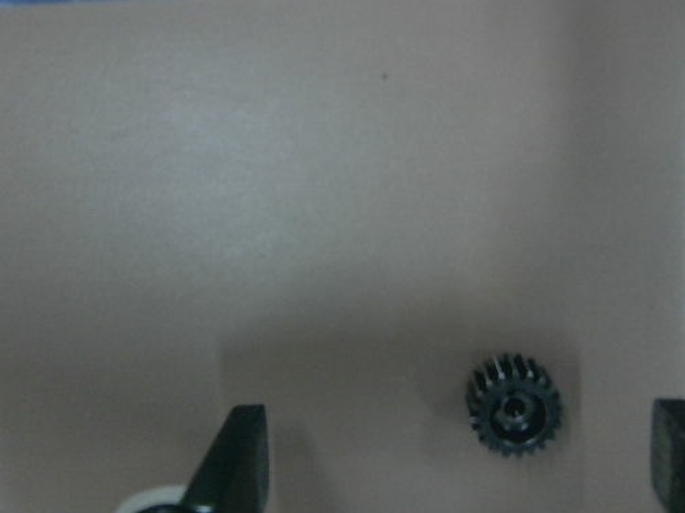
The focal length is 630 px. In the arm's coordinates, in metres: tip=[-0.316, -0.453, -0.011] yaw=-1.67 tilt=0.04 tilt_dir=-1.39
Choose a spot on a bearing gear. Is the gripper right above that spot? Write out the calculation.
Bearing gear: at (513, 406)
Going straight down, the gripper lands at: (454, 415)
Gap right in the picture ~ 0.013 m
Gap up in the picture ~ 0.006 m
Picture right, in the arm's axes = (cos(yaw), sin(yaw)) = (cos(-1.67), sin(-1.67)) = (-0.099, -0.995)
Picture up, in the arm's axes = (-sin(yaw), cos(yaw)) = (0.995, -0.099)
Move = gap right * picture right + gap up * picture up = 0.013 * (-0.099, -0.995) + 0.006 * (0.995, -0.099) = (0.005, -0.014) m
New position = tip + move = (-0.316, -0.453) + (0.005, -0.014) = (-0.311, -0.467) m
Length of the move = sqrt(0.005**2 + (-0.014)**2) = 0.015 m
Lined up (within 0.02 m)? 0.015 < 0.02, so yes
